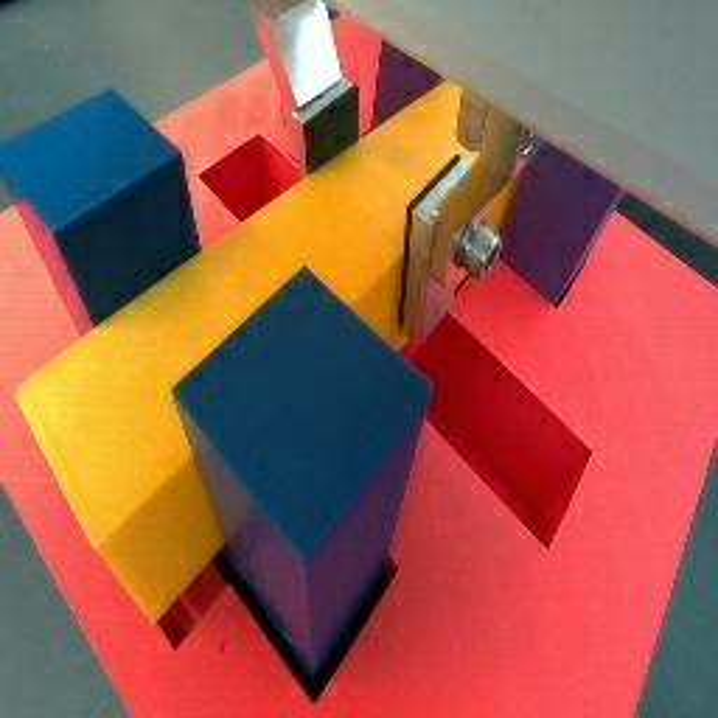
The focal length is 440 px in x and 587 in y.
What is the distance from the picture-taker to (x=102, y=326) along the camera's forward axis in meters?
0.098

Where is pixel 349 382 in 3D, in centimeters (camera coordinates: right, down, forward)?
(0.0, 0.3, 6.9)

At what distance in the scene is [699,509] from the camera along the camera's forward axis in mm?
203

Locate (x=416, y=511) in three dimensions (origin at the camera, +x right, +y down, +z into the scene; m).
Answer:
(0.019, 0.034, 0.128)

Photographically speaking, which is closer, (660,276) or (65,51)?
(660,276)

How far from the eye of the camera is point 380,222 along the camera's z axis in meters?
0.123

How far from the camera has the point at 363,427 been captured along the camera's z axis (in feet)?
0.215

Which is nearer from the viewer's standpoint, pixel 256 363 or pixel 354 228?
pixel 256 363

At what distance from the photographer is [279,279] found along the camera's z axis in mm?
110

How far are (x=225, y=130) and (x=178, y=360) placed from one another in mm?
125

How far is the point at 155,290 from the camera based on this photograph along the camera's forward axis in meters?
0.105

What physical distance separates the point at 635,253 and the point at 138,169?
195mm

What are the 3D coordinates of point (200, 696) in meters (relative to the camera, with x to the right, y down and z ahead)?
(-0.036, 0.060, 0.103)

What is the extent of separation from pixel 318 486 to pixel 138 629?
0.249 ft

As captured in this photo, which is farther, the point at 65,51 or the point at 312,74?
the point at 65,51

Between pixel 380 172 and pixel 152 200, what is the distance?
0.068 meters

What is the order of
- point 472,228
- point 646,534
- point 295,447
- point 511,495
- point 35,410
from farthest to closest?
1. point 511,495
2. point 646,534
3. point 472,228
4. point 35,410
5. point 295,447

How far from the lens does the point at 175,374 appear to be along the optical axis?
0.308ft

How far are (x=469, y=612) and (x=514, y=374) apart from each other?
6.5 cm

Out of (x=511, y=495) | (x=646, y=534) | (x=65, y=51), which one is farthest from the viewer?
(x=65, y=51)

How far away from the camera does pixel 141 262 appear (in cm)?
10.2

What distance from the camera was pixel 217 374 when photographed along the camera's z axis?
68 millimetres

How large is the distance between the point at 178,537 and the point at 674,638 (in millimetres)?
197
